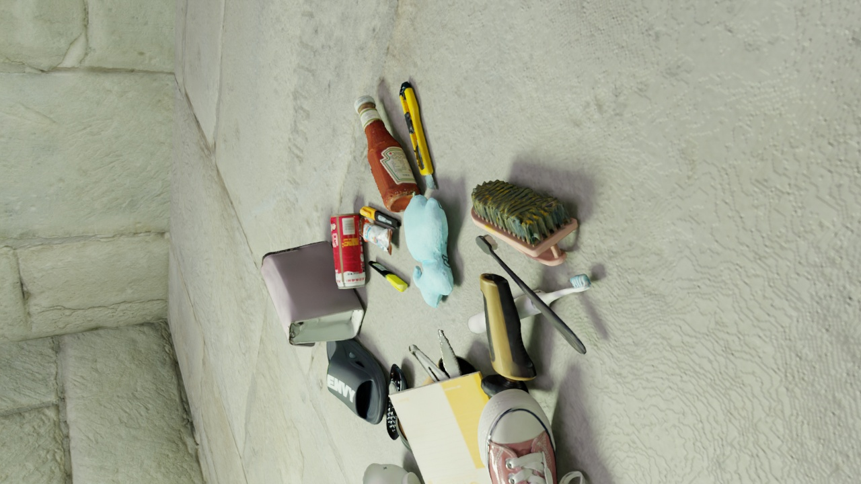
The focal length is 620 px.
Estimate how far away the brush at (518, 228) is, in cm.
70.0
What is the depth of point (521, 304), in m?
0.71
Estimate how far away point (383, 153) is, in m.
0.93
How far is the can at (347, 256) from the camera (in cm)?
111.2
